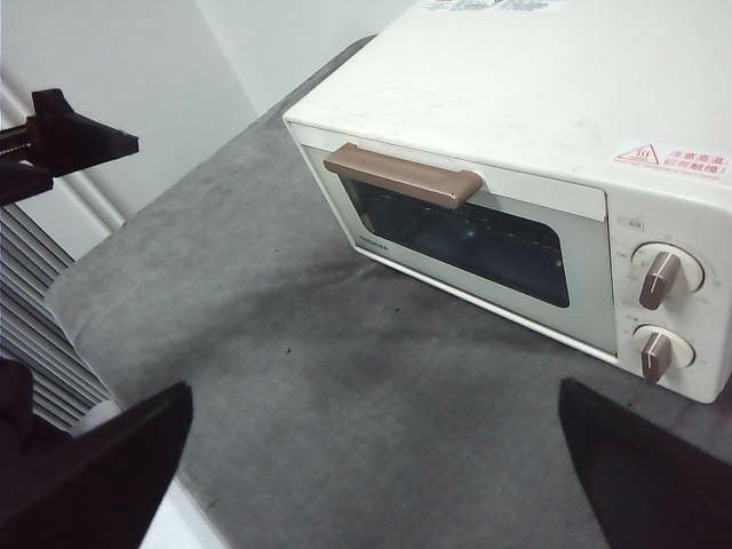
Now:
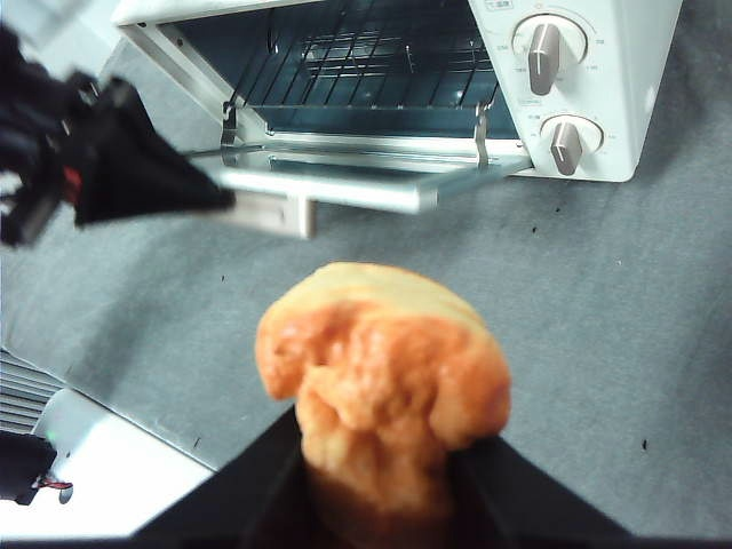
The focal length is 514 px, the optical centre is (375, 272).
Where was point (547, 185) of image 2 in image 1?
[623, 377]
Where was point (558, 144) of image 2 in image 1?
[650, 352]
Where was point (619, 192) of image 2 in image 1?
[694, 409]
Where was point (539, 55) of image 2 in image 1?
[656, 278]
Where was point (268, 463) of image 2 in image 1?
on the gripper
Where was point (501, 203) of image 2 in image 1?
[574, 376]
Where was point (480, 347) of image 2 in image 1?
moved
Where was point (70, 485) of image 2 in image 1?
hidden
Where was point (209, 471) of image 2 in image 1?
[215, 538]
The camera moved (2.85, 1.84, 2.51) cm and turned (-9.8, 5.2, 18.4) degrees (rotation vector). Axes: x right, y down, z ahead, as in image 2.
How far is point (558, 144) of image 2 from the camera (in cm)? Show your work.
Match in image 1: (650, 352)
Lens distortion: small
Corrected for the turn = (650, 352) rotated by (9.8, -5.2, -18.4) degrees = (591, 184)
Disparity in y = 184 - 144 = 40 px
Pixels from centre = 184 - 272 = -88 px
Depth = (focal length * move down - pixels from centre * move ahead) / disparity = (514 * 1.84 - (-88) * 2.51) / 40 = (945.76 - (-220.88)) / 40 = 1166.64 / 40 = 29.2 cm
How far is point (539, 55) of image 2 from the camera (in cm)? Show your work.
Match in image 1: (656, 278)
Lens distortion: small
Corrected for the turn = (656, 278) rotated by (9.8, -5.2, -18.4) degrees = (579, 112)
Disparity in y = 112 - 55 = 57 px
Pixels from centre = 112 - 272 = -160 px
Depth = (focal length * move down - pixels from centre * move ahead) / disparity = (514 * 1.84 - (-160) * 2.51) / 57 = (945.76 - (-401.6)) / 57 = 1347.36 / 57 = 23.6 cm
